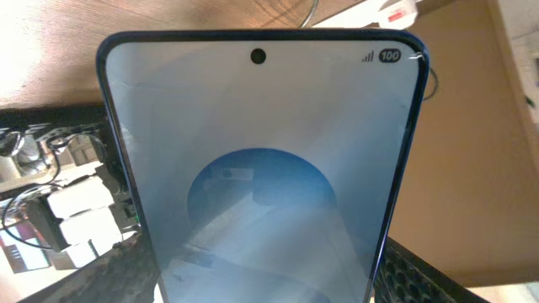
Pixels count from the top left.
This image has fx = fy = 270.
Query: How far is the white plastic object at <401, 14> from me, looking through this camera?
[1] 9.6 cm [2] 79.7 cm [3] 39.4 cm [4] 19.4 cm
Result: [3] 39.4 cm
